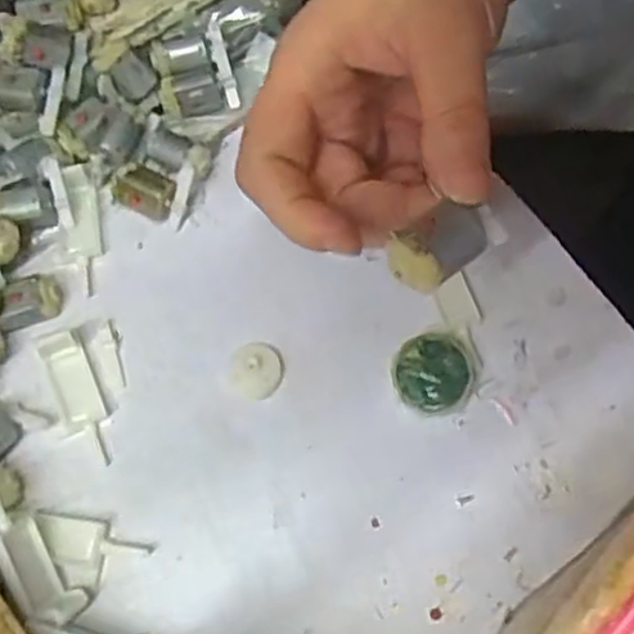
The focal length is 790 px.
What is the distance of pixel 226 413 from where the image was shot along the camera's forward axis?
343mm

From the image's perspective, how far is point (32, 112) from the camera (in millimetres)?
368

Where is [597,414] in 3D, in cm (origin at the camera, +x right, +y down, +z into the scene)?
(11.9, 4.1, 33.3)

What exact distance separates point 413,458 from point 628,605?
9.9cm

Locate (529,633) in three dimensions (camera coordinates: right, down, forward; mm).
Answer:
(77, 114, 287)

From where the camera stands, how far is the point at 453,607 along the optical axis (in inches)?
12.41

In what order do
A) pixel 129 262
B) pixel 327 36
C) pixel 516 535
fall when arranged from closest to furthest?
pixel 327 36, pixel 516 535, pixel 129 262

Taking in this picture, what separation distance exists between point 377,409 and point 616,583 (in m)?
0.11

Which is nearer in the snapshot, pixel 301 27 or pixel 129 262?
pixel 301 27

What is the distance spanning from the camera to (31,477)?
0.34 meters

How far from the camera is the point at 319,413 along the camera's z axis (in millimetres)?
341

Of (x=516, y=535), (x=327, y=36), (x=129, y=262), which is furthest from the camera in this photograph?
(x=129, y=262)

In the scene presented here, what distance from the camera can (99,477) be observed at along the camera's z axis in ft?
1.10

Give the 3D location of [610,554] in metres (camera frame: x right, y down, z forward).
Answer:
(0.106, 0.085, 0.284)

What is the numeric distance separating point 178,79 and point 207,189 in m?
0.05

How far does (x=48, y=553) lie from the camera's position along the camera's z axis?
0.32 metres

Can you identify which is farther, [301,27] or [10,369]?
[10,369]

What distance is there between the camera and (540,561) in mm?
317

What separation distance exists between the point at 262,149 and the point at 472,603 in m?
0.20

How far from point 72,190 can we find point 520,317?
21.1cm

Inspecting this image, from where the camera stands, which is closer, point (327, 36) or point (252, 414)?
point (327, 36)

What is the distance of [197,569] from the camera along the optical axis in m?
0.33

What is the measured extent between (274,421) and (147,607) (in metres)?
0.09
